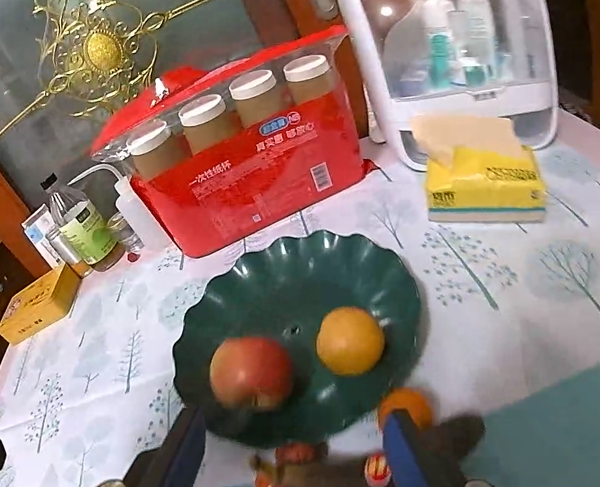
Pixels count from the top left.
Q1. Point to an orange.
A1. x=350, y=340

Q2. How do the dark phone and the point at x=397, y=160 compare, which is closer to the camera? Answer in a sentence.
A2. This photo doesn't show any dark phone.

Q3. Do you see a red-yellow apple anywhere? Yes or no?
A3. yes

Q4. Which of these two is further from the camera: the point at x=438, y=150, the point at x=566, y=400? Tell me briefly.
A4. Looks like the point at x=438, y=150.

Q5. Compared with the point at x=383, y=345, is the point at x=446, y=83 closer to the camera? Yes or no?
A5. no

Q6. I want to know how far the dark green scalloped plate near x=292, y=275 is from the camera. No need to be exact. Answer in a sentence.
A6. The dark green scalloped plate near x=292, y=275 sits about 0.41 m away.

